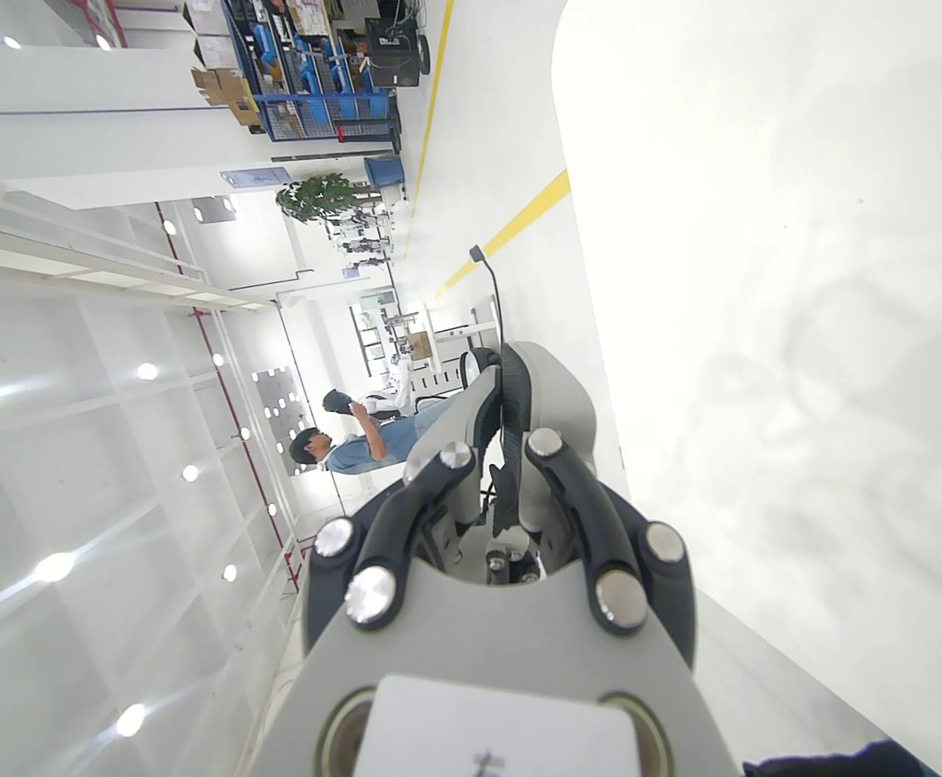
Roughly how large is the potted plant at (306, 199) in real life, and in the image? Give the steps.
Physical span ≈ 113.1 cm
Opposite edges: (280, 208), (353, 185)
Span in the image = sqrt((353 - 280)^2 + (208 - 185)^2) = 77 px
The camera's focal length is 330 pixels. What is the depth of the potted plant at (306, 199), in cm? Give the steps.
Distance = focal length * physical span / span in the image = 330 * 113.1 / 77 = 484.7 cm
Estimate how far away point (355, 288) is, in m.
6.418
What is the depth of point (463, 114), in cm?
232.9
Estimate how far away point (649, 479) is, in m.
0.363
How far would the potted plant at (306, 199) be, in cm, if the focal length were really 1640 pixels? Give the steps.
Distance = focal length * physical span / span in the image = 1640 * 113.1 / 77 = 2408.9 cm
